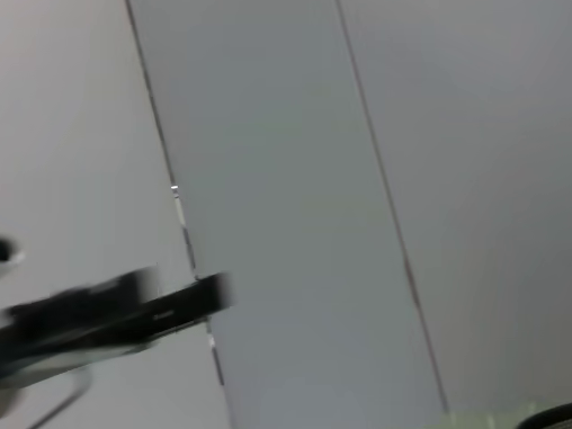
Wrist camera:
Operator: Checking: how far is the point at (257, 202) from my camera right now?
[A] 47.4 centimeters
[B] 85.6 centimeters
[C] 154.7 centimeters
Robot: B
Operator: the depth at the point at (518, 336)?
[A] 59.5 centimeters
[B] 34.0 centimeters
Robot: A
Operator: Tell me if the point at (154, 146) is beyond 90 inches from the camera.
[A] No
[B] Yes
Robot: A
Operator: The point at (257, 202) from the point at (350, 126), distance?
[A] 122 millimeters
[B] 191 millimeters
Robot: B
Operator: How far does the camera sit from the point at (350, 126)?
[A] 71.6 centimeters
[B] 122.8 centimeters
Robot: A
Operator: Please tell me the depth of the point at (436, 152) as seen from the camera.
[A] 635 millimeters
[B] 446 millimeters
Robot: A
